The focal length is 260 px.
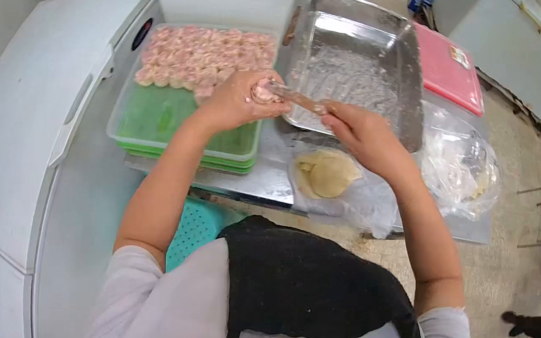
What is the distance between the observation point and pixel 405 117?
578 mm

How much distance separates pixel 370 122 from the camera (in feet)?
0.993

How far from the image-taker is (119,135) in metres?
0.464

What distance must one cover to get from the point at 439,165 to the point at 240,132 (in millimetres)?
435

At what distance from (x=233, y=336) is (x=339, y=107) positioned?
0.291 m

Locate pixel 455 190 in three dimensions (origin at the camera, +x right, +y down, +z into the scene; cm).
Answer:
(42.1, 4.3, 47.9)

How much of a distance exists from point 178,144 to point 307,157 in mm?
311

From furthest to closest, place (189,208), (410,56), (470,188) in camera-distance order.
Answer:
(189,208) → (410,56) → (470,188)

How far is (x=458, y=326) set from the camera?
0.656 feet

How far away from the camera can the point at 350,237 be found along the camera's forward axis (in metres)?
1.344

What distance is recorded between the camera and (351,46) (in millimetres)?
651

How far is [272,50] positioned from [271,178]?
0.890ft

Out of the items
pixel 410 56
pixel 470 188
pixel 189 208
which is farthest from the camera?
pixel 189 208

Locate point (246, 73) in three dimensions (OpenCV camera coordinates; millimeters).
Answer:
(-30, -121, 309)

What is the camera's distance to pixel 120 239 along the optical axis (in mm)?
303

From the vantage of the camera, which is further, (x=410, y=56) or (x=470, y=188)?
(x=410, y=56)

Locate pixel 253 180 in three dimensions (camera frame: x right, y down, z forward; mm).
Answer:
(-35, 25, 554)

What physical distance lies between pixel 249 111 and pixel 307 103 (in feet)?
0.248

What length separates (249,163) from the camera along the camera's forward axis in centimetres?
46.6

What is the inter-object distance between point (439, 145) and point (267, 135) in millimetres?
399

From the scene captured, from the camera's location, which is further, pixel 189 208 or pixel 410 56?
pixel 189 208

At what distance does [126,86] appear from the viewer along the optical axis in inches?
18.10
